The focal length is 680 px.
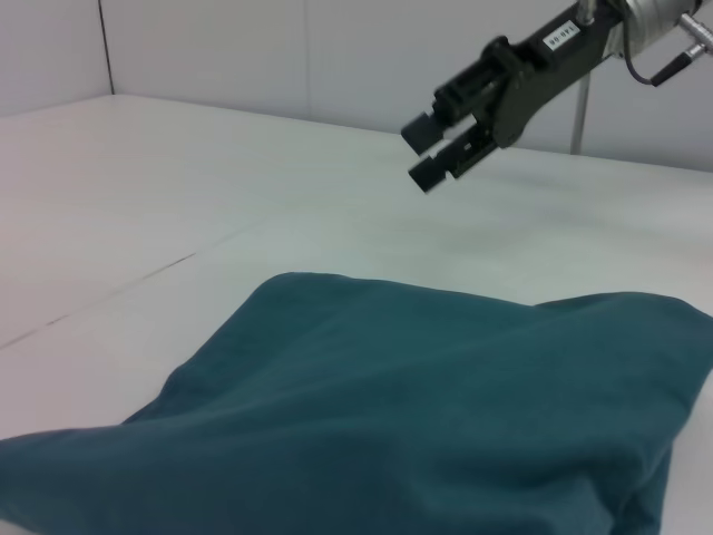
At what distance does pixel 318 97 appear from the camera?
97.3cm

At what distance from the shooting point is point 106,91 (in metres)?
1.130

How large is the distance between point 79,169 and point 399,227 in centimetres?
38.4

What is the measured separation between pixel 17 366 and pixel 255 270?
0.180 m

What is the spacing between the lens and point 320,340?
411 millimetres

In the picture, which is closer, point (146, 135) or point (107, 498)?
point (107, 498)

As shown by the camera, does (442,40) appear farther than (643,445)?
Yes

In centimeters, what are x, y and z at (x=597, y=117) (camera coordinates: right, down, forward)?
(29.0, -18.2, 80.1)

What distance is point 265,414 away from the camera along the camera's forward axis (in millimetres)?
331

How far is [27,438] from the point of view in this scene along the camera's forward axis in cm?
32.8

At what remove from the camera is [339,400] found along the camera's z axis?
0.347 m

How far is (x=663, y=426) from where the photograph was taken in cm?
31.2

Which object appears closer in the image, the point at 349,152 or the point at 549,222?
the point at 549,222

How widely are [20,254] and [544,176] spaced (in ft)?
1.690

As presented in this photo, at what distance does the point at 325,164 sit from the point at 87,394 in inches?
18.44

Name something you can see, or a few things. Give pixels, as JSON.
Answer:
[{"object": "cloth", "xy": [423, 414]}]

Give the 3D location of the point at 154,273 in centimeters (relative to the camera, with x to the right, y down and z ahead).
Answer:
(-14.7, 0.1, 51.2)

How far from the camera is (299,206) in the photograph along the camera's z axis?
2.132 ft
